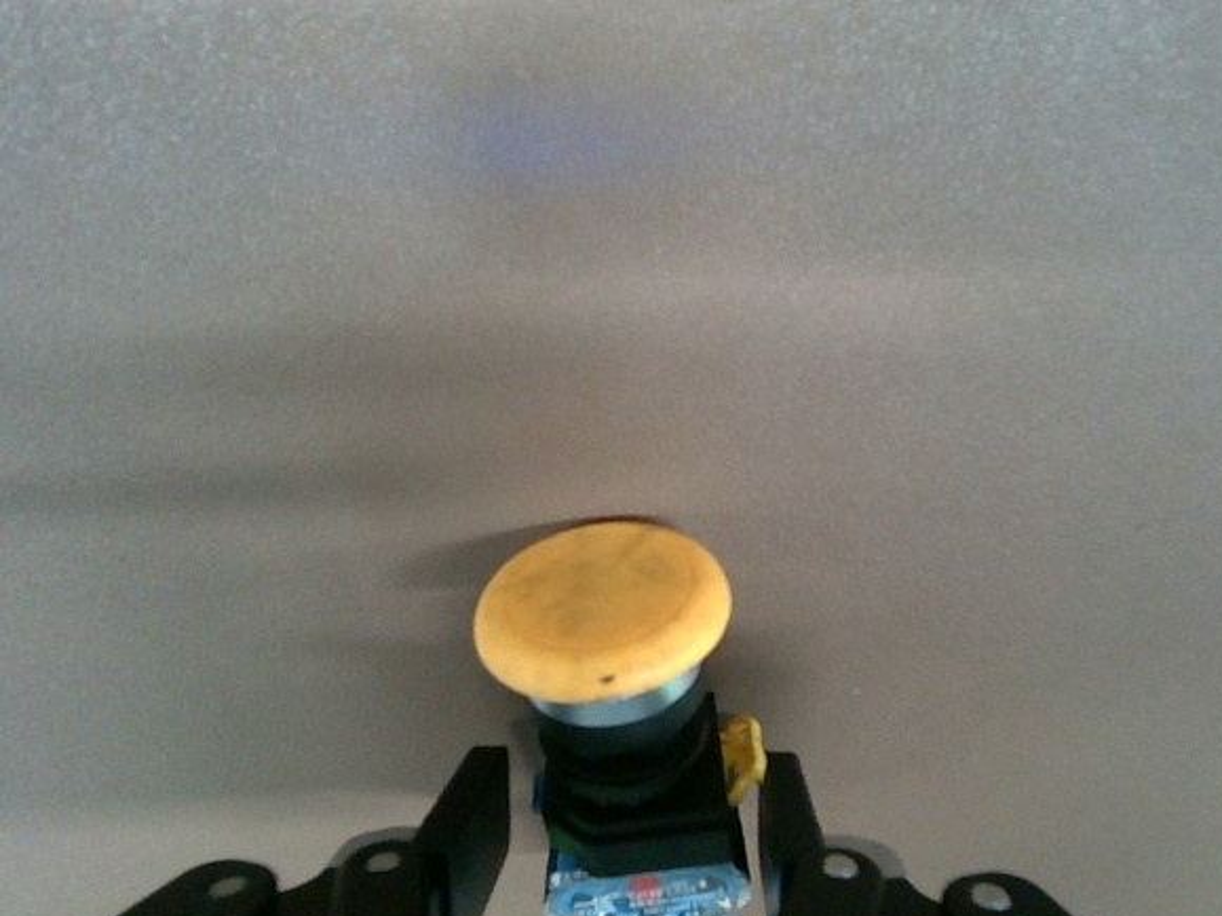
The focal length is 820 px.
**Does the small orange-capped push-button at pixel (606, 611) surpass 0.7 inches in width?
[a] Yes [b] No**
[a] Yes

